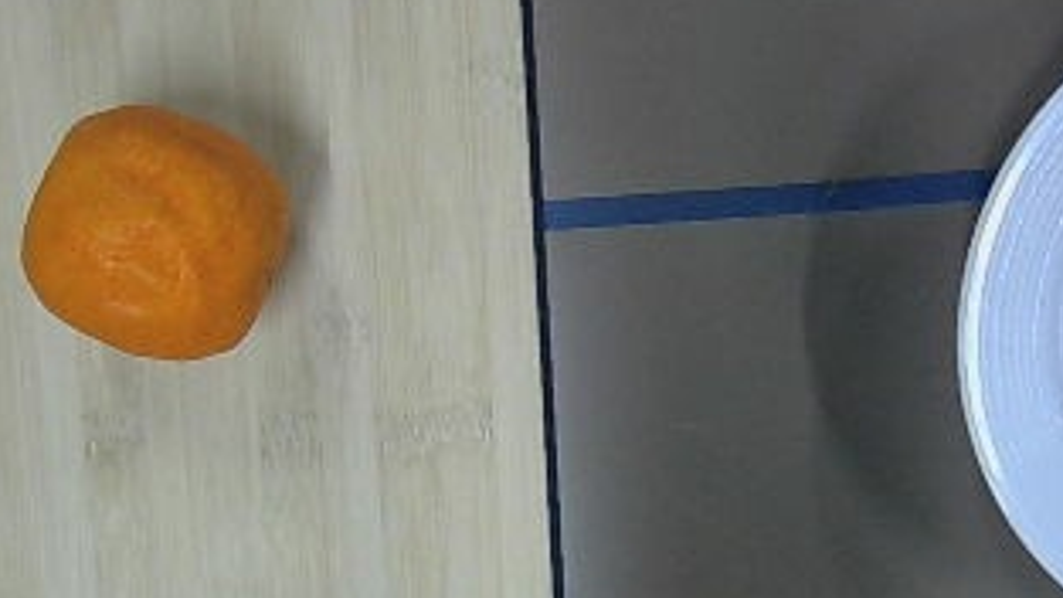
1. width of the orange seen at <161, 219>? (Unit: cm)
6.9 centimetres.
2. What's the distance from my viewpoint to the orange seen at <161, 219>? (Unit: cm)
44.0 centimetres.
